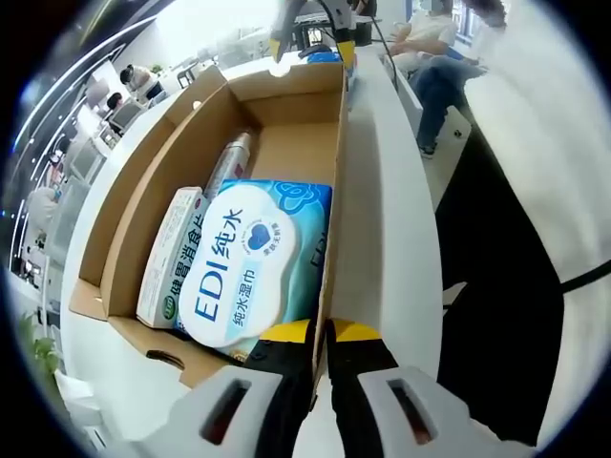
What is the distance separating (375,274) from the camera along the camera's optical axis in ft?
0.533

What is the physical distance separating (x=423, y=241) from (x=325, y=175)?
12.0 cm

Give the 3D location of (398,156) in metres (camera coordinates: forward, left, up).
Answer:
(0.211, -0.097, 0.088)

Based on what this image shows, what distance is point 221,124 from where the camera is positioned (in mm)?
202

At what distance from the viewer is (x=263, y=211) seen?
0.126 meters

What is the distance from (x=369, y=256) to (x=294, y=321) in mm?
92

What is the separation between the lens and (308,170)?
214mm

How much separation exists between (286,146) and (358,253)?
0.524 feet

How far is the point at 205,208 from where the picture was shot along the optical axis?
15.2 cm

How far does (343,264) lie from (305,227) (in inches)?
2.40

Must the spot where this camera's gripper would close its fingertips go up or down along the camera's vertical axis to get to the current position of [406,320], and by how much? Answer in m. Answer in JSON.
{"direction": "down", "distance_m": 0.022}

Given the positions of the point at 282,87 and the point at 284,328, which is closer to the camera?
the point at 284,328

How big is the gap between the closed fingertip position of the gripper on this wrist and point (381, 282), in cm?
6.7

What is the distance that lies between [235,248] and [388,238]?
128 millimetres

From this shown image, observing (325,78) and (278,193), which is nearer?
(278,193)

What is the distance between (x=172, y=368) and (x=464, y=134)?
2.079 metres

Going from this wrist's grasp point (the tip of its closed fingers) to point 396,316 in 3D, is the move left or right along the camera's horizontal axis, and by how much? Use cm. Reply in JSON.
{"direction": "right", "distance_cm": 6.8}

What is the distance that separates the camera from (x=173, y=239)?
0.125 m

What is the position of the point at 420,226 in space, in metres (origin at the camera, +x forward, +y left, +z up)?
(0.173, -0.099, 0.005)

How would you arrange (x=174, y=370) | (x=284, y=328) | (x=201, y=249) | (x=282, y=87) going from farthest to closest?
(x=282, y=87) > (x=174, y=370) > (x=201, y=249) > (x=284, y=328)

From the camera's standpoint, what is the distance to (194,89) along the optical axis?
0.197 metres

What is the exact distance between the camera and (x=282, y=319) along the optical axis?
0.102m

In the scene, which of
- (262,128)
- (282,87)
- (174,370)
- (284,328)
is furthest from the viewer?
(262,128)

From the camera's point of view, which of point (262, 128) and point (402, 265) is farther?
point (262, 128)

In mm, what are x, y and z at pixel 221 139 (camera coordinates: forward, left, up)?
(206, 114, 111)

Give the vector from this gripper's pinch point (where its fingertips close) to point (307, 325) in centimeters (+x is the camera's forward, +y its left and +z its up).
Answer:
(-2.6, 0.2, 0.1)

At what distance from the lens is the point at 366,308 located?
152mm
